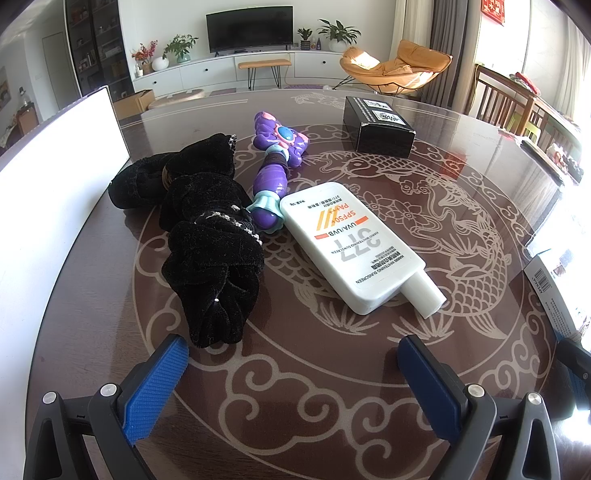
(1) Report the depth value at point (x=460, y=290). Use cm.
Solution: 12.5 cm.
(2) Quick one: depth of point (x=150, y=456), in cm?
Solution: 6.5 cm.
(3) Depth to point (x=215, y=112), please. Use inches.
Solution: 12.4 in.
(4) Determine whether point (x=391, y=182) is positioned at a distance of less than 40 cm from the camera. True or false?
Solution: True.
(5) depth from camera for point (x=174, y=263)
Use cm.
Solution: 9.5 cm.
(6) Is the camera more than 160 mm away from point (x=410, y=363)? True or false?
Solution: False.
